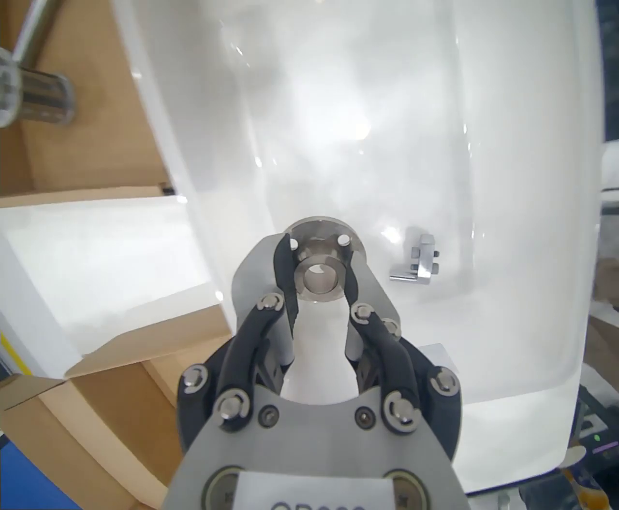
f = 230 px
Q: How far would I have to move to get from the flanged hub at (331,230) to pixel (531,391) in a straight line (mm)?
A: about 316 mm
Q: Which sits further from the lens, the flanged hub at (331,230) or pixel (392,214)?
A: pixel (392,214)
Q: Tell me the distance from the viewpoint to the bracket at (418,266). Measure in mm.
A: about 204 mm
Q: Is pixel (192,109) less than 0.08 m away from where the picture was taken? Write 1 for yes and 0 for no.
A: 0
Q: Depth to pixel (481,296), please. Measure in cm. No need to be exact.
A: about 21 cm
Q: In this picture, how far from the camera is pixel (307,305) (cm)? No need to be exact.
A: about 23 cm
